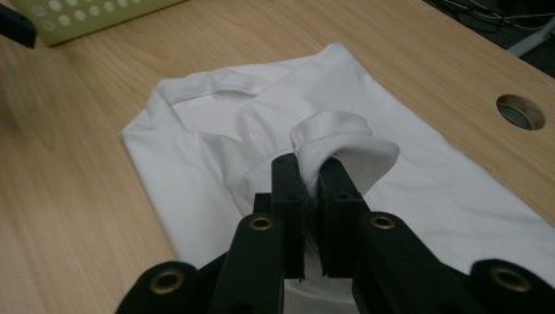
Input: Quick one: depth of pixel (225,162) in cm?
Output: 23.4 centimeters
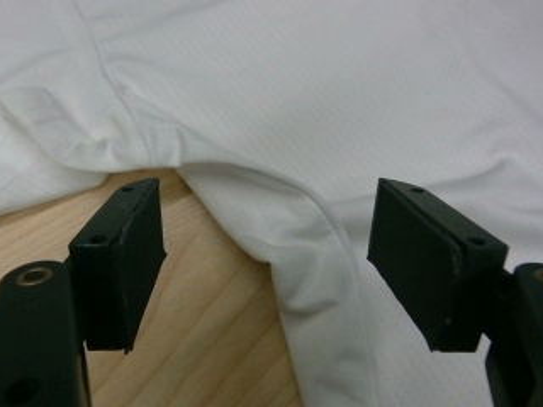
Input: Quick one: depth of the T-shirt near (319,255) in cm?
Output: 13.2 centimeters
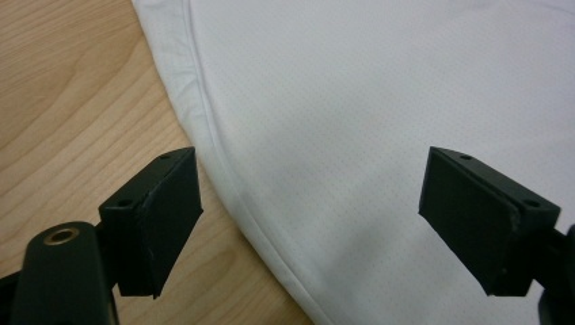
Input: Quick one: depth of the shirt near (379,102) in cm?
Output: 15.0 centimeters
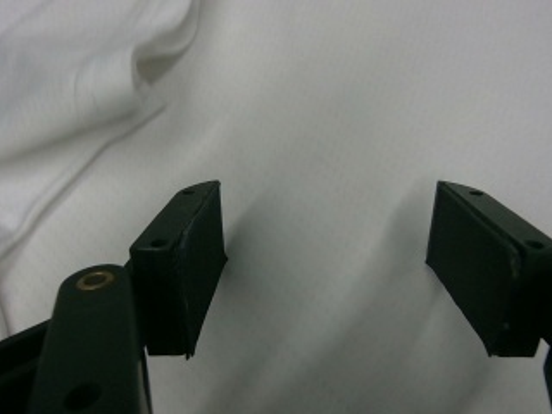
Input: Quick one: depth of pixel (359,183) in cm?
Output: 13.9 centimeters
